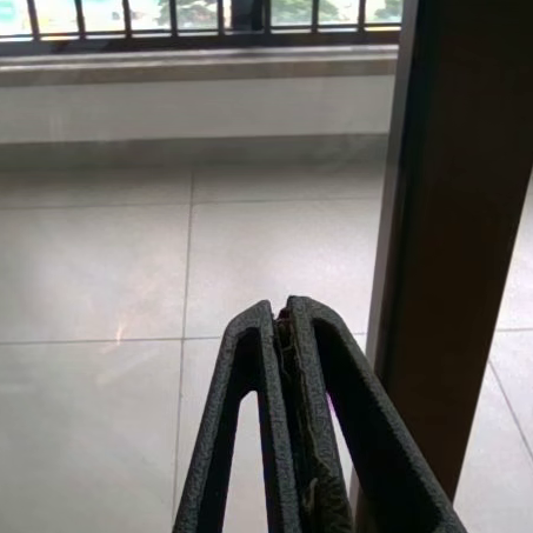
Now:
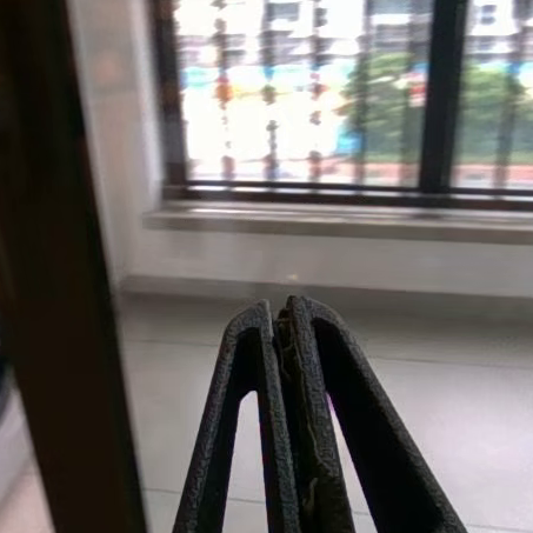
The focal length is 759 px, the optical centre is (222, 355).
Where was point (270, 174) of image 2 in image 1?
[78, 19]
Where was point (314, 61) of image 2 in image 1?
out of view
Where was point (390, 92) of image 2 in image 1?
out of view
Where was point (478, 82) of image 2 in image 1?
out of view
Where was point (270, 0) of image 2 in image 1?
out of view
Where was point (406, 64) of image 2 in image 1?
out of view
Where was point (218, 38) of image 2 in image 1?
out of view
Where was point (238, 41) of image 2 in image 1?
out of view
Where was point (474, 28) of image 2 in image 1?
out of view
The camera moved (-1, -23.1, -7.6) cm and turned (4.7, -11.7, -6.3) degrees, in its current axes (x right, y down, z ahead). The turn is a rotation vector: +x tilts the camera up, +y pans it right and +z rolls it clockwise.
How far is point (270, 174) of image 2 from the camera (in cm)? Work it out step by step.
Match in image 1: (78, 19)
Lens distortion: small
Without the rotation = (78, 19) rotated by (-4.7, 11.7, 6.3) degrees = (269, 90)
Shift in y = 90 - 174 = -84 px
Pixels from centre = 90 - 355 = -265 px
Depth = (focal length * move down - pixels from centre * move ahead) / shift = (759 * (-23.1) - (-265) * (-7.6)) / (-84) = (-17532.9 - 2014) / (-84) = -19546.9 / (-84) = 232.7 cm
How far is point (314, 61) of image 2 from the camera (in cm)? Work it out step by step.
Match in image 1: out of view, so can't triangulate
Depth by eye: about 207.3 cm
